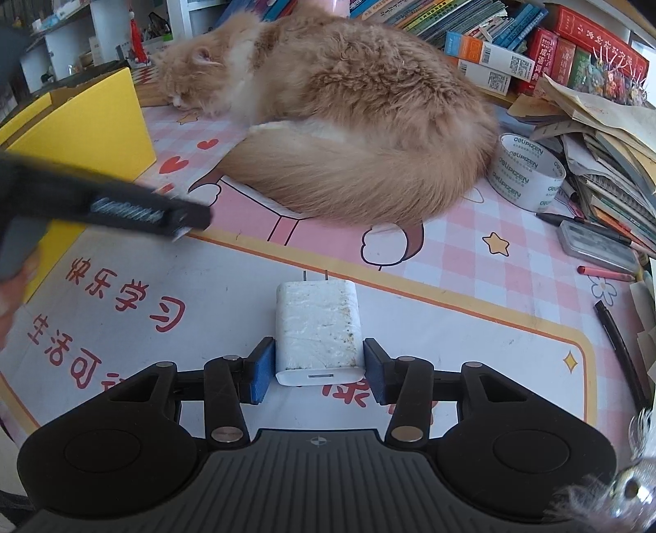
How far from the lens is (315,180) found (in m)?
0.22

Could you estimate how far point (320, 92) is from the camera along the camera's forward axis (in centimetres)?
23.2

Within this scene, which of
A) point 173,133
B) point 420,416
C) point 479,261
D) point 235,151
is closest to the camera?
point 420,416

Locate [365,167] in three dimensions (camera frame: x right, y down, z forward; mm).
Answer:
(38, -79, 220)

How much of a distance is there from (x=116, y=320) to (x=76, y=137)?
0.17 m

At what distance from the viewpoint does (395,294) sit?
0.616ft

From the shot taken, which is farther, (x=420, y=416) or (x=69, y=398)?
(x=69, y=398)

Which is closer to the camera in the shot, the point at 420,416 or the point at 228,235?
the point at 420,416

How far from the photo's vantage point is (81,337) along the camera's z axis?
0.545ft

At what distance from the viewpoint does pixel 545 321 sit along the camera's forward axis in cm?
17.1

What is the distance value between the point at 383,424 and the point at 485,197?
22.1 centimetres

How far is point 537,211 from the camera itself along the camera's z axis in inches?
9.41

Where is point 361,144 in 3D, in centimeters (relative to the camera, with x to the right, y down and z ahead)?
(3.6, -10.2, 22.7)

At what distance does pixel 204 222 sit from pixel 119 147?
6.66 inches

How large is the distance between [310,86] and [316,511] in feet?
0.92

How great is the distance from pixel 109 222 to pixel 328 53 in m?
0.22

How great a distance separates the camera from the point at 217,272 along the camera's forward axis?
199mm

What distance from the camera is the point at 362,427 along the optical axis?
0.14 meters

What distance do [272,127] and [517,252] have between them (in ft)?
0.81

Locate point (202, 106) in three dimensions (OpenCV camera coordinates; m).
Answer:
(-0.151, -0.219, 0.343)

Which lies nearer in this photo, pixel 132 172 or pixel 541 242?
pixel 541 242

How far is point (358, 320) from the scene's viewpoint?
13.5 centimetres

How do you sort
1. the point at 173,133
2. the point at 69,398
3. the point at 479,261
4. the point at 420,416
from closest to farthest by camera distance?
the point at 420,416 < the point at 69,398 < the point at 479,261 < the point at 173,133
